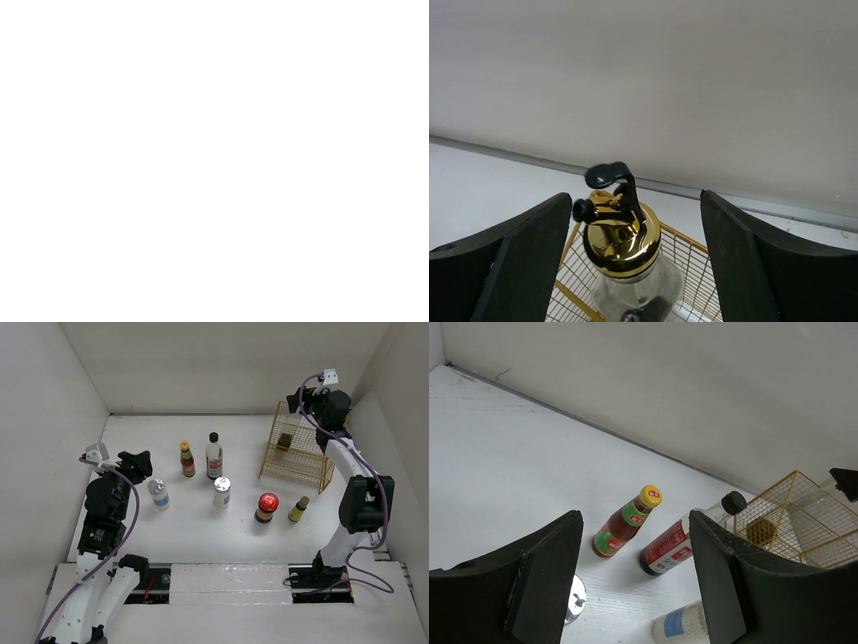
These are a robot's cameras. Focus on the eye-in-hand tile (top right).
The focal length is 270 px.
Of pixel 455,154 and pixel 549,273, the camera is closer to pixel 549,273.
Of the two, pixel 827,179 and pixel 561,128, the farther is pixel 561,128.
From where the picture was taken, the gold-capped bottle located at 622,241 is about 108 mm away.
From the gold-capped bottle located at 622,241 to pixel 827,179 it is 399 mm.
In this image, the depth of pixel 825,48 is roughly 259 mm.
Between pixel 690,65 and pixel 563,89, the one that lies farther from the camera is pixel 563,89.
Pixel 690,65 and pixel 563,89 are 201 mm apart.
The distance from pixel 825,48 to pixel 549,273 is 309 mm.
